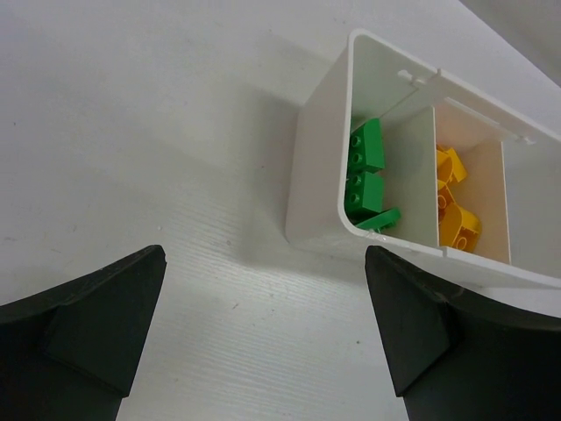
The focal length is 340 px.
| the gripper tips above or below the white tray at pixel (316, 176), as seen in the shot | below |
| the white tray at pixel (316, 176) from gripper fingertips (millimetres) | 90 |
